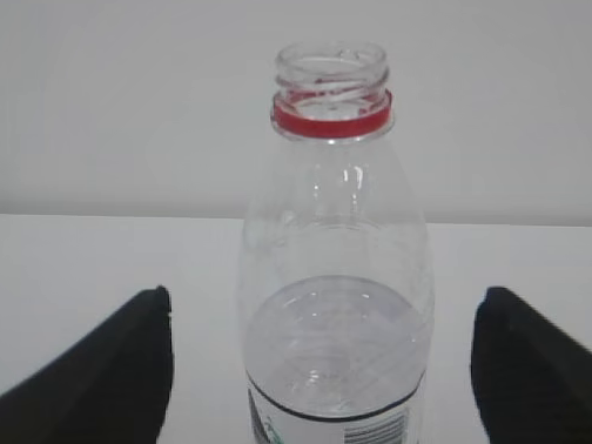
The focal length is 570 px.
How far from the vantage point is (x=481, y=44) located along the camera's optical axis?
39.2 cm

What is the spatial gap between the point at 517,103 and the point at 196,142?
24.7 centimetres

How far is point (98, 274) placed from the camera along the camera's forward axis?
43.0 cm

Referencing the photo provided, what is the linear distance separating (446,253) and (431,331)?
8.5 cm

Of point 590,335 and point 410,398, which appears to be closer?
point 410,398

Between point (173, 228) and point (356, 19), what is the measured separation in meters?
0.219

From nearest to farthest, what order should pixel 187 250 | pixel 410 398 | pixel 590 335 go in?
1. pixel 410 398
2. pixel 590 335
3. pixel 187 250

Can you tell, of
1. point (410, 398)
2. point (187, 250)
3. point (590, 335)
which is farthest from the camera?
point (187, 250)

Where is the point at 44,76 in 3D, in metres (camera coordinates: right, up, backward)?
(-0.188, 0.109, -0.439)

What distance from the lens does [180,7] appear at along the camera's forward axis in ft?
1.309

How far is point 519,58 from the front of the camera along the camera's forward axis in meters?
0.394

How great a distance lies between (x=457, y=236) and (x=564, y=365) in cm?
37.5

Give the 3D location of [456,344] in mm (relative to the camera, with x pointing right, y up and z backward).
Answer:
(98, -75, -354)

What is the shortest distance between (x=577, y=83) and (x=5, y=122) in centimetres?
43.5

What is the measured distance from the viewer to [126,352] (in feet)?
0.310

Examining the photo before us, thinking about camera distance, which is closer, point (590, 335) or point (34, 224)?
point (590, 335)

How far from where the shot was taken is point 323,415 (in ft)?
0.554

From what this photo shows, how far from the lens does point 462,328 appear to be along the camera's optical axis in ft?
1.203

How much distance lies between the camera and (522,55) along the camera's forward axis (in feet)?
1.290

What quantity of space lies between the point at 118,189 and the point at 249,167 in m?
0.115

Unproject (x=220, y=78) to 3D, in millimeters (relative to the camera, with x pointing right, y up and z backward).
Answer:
(-56, 107, -426)

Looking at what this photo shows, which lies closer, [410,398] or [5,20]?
[410,398]

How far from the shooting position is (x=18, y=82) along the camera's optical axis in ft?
1.458
